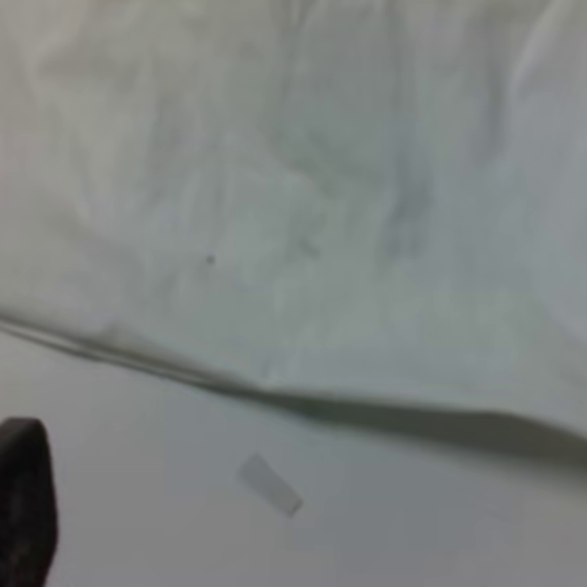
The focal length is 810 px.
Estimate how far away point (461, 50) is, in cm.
40.2
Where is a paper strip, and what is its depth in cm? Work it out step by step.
Pixel: (270, 484)
Edge pixels: (245, 461), (296, 512)
Size in the image = sqrt((296 - 245)^2 + (512 - 461)^2) = 72 px
Actual size: about 3.1 cm
Distance from the camera = focal length * actual size / size in the image = 810 * 3.1 / 72 = 34.9 cm
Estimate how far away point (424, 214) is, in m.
0.36
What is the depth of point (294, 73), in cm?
40.2
